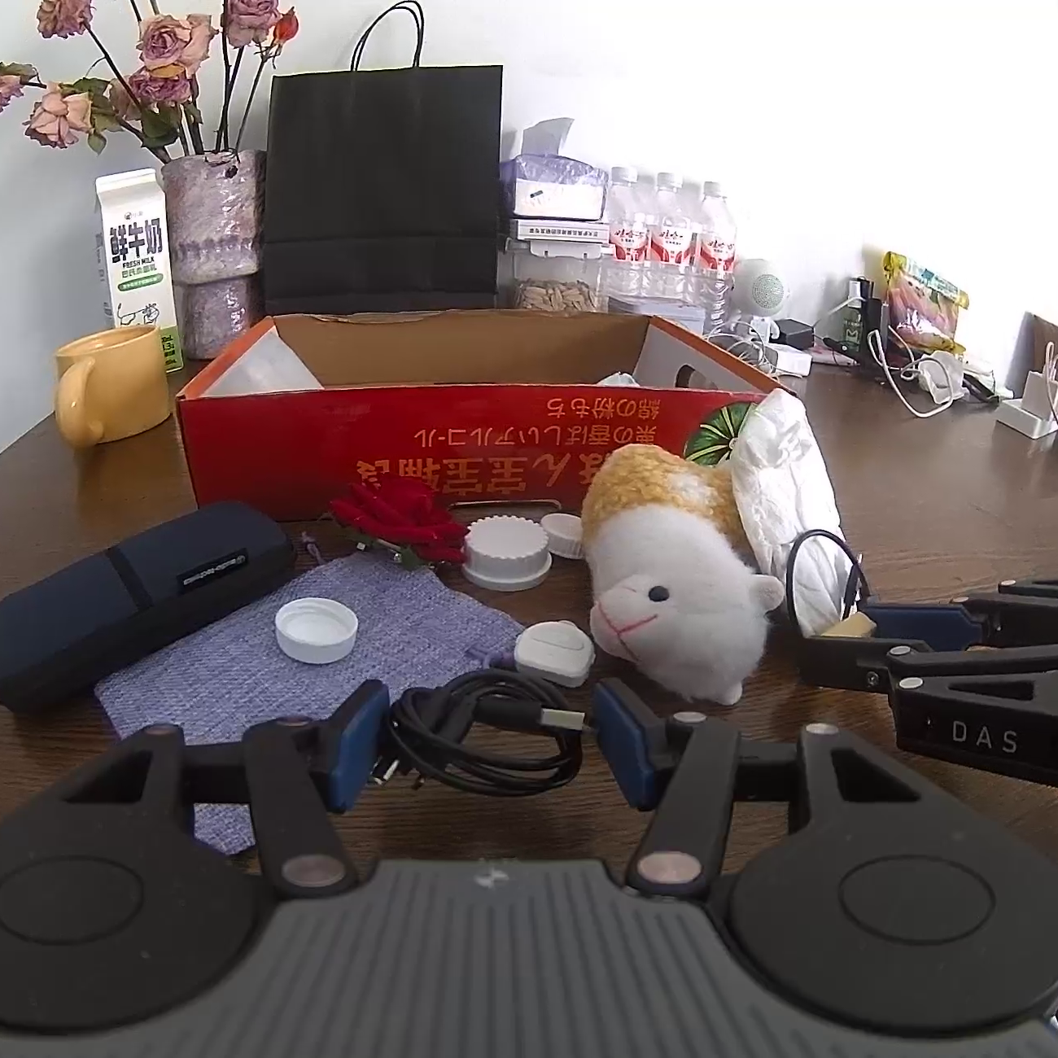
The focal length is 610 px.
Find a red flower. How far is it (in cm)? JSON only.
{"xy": [404, 512], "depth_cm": 25.2}
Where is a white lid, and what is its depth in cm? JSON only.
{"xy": [508, 556], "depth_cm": 25.5}
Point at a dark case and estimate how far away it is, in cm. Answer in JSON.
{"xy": [128, 601], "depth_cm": 19.3}
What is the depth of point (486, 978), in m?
0.04
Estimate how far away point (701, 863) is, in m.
0.06
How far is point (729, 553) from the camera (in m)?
0.20
